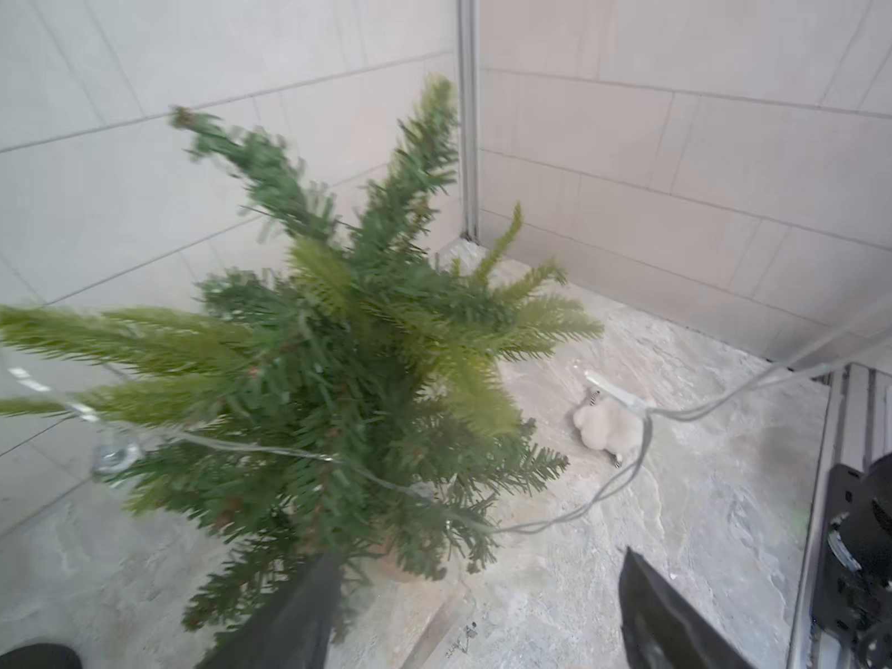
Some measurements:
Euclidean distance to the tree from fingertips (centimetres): 12.6
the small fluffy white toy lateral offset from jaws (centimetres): right by 17.1
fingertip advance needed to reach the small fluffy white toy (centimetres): 32.6
